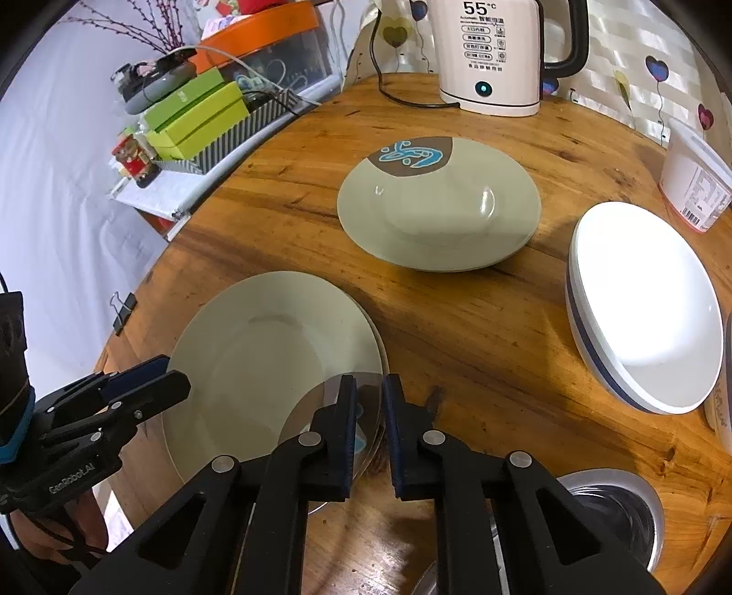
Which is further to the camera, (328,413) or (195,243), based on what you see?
(195,243)

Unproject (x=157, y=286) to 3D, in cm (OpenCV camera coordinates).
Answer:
(-23.0, -2.7, 24.8)

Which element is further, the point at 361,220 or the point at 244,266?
the point at 244,266

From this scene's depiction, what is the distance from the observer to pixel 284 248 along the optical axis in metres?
0.22

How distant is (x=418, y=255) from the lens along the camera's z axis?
6.59 inches

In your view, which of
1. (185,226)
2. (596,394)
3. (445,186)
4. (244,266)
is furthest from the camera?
(185,226)

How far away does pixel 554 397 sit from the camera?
12.2 centimetres

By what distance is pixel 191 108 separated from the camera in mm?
297

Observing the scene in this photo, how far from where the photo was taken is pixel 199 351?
16.5cm

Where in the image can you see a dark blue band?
[590,350]

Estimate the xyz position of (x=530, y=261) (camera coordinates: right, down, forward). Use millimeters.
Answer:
(109, -33, 162)

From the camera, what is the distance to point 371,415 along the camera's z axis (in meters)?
0.12

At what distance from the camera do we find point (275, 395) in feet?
0.47

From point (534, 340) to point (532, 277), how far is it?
44mm

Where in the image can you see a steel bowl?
(613, 513)

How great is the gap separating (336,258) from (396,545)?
0.19m

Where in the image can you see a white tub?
(695, 183)

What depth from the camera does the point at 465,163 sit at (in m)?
0.20

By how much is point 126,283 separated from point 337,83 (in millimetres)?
1021

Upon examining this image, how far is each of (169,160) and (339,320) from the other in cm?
54.6
